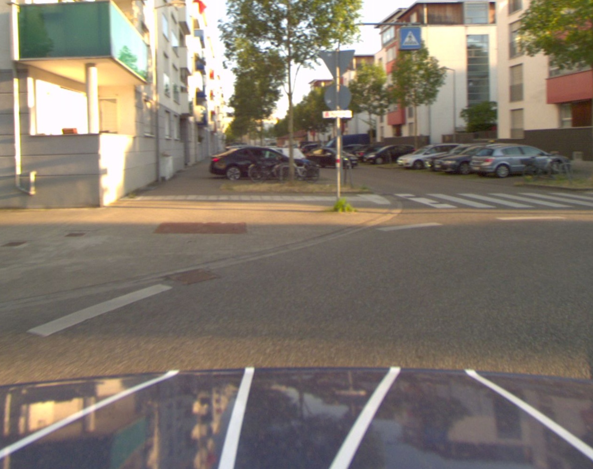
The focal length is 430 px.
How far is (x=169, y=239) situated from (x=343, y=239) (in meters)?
3.22

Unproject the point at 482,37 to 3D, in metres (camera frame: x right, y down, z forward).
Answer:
(18.21, -19.60, 42.12)

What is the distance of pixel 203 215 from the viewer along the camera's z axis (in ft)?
32.6

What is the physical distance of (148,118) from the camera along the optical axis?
15.8 metres

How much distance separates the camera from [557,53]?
14715 millimetres

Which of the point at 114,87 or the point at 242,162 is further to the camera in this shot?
the point at 242,162

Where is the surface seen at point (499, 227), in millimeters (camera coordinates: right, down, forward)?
(4074, -231, 9493)

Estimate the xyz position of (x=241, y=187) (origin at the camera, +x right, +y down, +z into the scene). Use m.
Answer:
(-2.04, -1.67, 15.04)

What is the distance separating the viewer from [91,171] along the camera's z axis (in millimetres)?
9609

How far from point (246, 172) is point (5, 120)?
8.33 m

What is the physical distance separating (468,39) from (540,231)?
127 ft

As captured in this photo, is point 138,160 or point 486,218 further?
point 138,160

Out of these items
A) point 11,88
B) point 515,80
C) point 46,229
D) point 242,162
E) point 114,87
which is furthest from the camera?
point 515,80

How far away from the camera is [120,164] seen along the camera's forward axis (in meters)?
11.5

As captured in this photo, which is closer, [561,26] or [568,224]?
[568,224]

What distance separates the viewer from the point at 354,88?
1508 inches

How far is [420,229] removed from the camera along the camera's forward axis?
9.41 m

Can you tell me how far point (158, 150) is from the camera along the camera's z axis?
54.4 feet

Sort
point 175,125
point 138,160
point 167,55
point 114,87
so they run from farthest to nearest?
point 175,125 > point 167,55 > point 138,160 > point 114,87

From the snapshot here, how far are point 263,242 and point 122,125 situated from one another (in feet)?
26.6

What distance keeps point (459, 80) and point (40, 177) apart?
40.8m

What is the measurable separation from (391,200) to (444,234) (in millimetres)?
4895

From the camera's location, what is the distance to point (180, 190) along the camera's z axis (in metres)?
14.5
